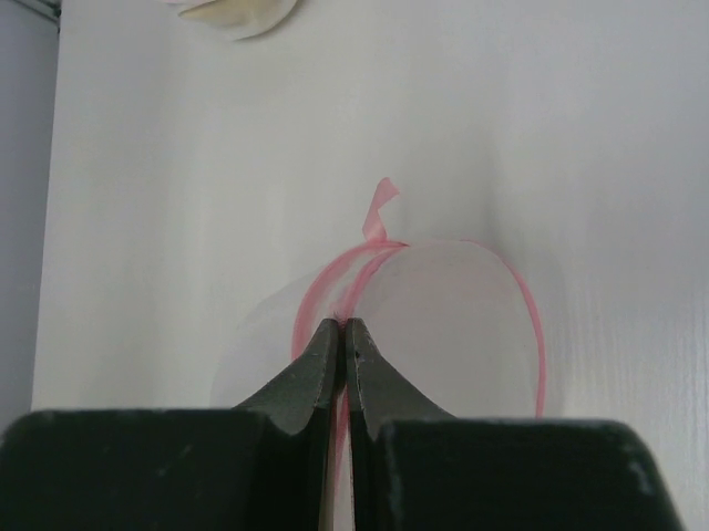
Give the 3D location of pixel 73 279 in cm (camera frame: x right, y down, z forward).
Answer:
(-37.6, 1.4, 57.6)

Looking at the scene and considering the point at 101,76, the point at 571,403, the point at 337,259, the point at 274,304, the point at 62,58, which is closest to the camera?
the point at 571,403

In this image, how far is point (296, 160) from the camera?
1.314 feet

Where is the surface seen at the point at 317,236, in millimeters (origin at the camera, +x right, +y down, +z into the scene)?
(-32, -29, 381)

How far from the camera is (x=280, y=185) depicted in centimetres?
40.7

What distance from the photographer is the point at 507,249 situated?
30.0 centimetres

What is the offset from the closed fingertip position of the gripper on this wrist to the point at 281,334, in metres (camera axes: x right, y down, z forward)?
(-0.061, 0.039, 0.242)

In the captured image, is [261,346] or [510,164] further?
[261,346]

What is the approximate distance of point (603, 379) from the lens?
0.265m

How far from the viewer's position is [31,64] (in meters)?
0.680

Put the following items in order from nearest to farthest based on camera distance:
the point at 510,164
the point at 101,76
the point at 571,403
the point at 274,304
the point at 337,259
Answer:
the point at 571,403 < the point at 510,164 < the point at 337,259 < the point at 274,304 < the point at 101,76

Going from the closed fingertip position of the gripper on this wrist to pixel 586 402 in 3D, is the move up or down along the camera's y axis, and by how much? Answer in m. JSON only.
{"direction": "down", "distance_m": 0.063}

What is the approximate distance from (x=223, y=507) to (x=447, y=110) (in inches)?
13.40

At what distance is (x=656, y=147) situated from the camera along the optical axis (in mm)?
261

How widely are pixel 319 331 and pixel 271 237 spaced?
0.287 m

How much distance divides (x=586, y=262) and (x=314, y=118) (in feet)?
0.842

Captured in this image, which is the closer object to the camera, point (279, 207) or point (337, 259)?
point (337, 259)

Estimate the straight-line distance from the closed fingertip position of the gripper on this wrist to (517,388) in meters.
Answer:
0.187

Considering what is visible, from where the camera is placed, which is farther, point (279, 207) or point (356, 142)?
point (279, 207)

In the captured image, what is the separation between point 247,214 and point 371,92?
164 mm

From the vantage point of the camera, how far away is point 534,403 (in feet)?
0.926

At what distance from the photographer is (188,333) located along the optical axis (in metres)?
0.455

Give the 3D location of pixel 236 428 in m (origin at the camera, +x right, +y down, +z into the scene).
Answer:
(-0.009, 0.012, 0.033)

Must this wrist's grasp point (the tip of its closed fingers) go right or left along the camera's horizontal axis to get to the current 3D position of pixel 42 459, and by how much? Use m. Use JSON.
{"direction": "left", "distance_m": 0.019}

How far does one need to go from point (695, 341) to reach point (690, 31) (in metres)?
0.184

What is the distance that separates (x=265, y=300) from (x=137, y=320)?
0.195 metres

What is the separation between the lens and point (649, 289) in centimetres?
25.7
